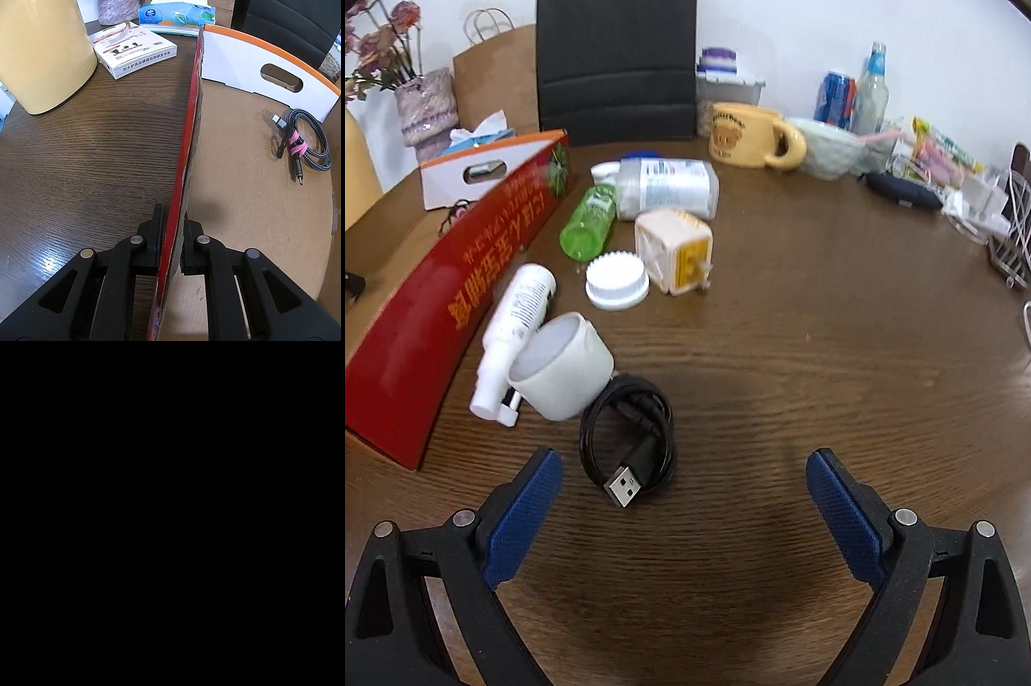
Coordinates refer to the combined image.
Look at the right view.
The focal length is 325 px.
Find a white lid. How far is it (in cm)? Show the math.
Pixel: (617, 279)
Edges: (586, 281), (649, 281)
Size in pixels = 649 − 586 = 63 px
Physical size ≈ 3.9 cm
Depth = focal length × physical size ÷ size in pixels = 325 × 3.9 ÷ 63 = 20.1 cm
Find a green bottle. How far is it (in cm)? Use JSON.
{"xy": [589, 225], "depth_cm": 20.5}
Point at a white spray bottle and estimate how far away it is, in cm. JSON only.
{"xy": [514, 338], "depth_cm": 14.9}
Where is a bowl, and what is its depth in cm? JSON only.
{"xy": [829, 148], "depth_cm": 31.5}
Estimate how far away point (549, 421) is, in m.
0.146
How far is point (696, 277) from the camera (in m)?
0.196
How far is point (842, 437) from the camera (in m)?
0.144
